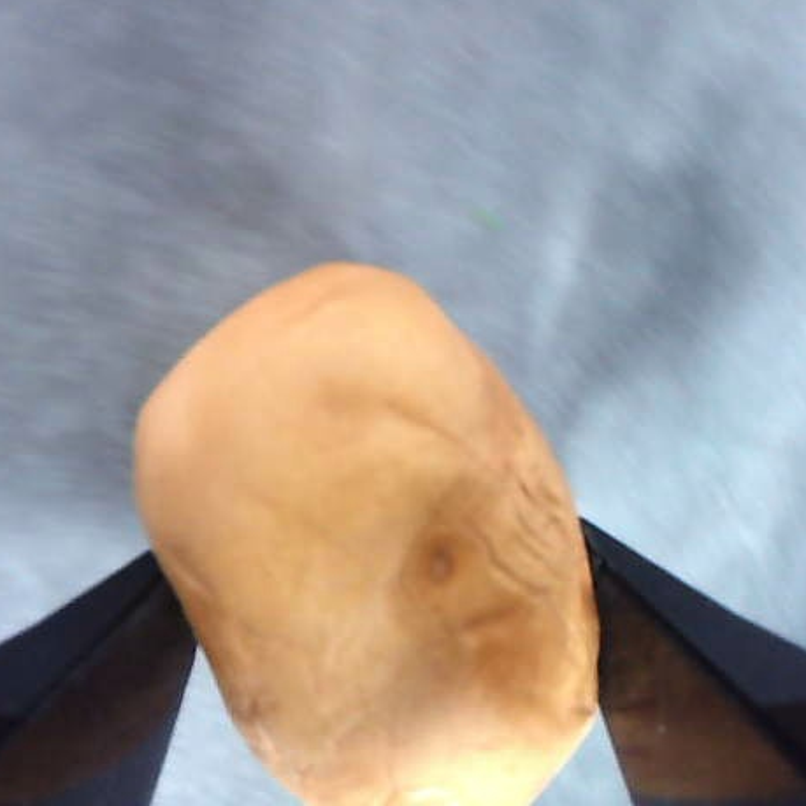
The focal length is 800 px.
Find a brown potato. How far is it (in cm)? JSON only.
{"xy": [352, 497], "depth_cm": 9.1}
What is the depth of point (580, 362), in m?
0.158
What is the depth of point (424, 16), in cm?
13.4
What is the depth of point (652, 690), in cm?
9.9
